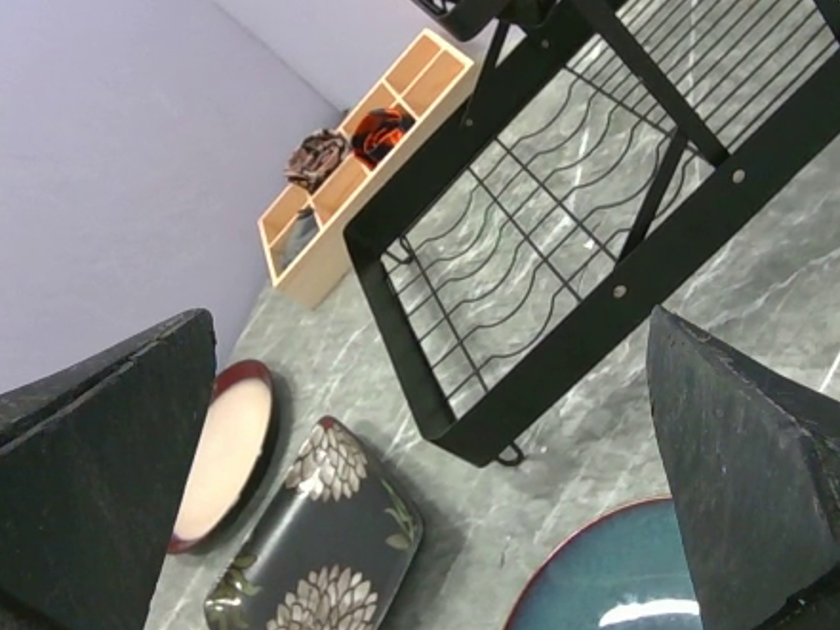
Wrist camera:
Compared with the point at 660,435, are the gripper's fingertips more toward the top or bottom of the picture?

top

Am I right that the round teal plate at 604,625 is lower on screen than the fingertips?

yes

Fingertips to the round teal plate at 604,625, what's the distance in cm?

30.7

